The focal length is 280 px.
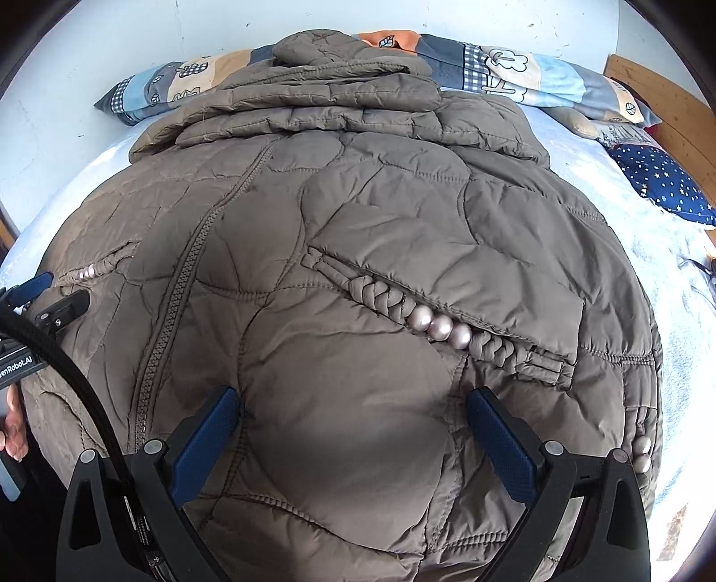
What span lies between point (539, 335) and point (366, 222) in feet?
0.311

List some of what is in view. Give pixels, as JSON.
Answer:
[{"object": "navy starred pillow", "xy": [662, 184]}]

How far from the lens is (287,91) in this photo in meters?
0.195

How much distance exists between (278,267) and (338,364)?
0.055m

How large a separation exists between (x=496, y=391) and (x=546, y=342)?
30 millimetres

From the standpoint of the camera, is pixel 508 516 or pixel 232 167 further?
pixel 232 167

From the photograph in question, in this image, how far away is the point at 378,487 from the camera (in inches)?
3.29

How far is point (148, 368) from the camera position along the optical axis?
0.105m

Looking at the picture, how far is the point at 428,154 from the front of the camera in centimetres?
16.5

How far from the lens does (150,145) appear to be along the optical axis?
0.225 metres

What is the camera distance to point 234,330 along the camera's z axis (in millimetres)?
115

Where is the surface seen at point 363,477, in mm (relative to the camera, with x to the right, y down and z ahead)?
(3, 61, 85)

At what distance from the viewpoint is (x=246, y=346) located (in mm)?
113

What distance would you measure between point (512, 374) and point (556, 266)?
0.219ft

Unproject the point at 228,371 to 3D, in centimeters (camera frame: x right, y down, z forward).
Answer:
(-5.3, 2.7, 10.7)

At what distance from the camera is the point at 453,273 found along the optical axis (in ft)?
0.366

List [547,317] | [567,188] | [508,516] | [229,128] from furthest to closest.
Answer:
[229,128]
[567,188]
[547,317]
[508,516]
